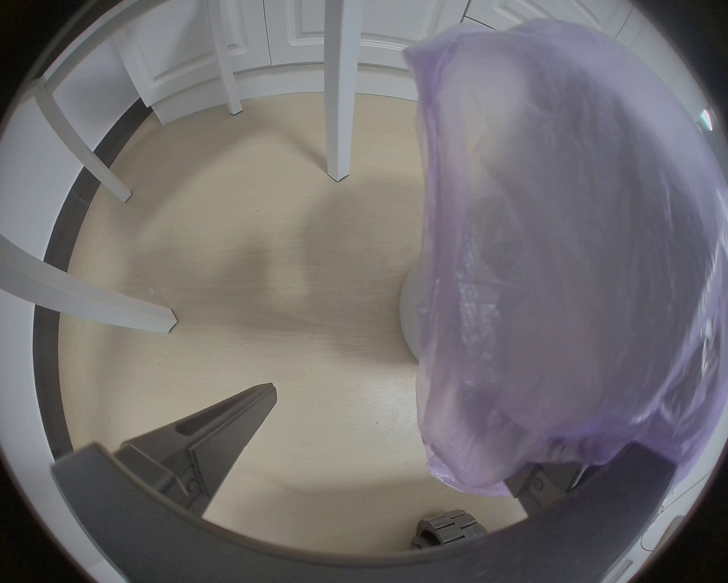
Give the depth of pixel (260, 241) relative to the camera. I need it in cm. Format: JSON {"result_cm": 24.4}
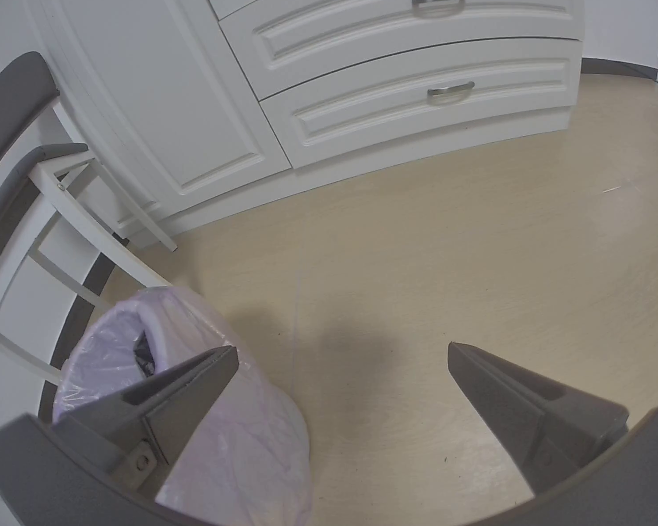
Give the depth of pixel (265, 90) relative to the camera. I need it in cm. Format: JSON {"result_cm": 37.7}
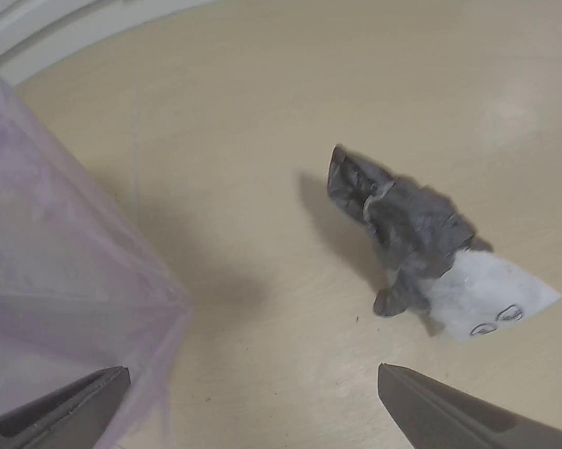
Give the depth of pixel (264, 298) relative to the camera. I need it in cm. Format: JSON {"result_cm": 25.3}
